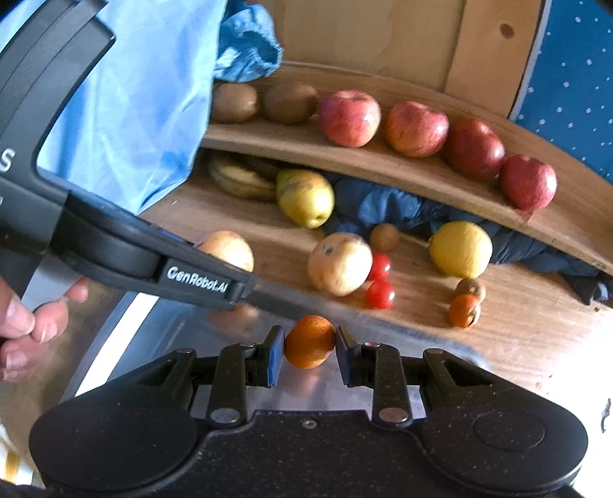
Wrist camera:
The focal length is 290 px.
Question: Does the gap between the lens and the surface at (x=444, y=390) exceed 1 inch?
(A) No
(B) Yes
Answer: (B) Yes

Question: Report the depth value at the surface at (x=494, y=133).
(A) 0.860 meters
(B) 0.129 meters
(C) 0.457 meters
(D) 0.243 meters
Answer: (D) 0.243 meters

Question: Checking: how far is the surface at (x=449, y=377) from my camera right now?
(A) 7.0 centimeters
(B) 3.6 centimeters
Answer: (A) 7.0 centimeters

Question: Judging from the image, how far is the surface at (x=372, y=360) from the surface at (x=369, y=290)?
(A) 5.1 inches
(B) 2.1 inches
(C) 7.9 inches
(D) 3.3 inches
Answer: (A) 5.1 inches

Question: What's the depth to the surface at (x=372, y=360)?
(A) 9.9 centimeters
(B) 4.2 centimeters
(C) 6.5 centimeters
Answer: (A) 9.9 centimeters

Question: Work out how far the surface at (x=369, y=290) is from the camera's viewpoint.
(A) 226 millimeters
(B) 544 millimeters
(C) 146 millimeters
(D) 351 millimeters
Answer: (A) 226 millimeters

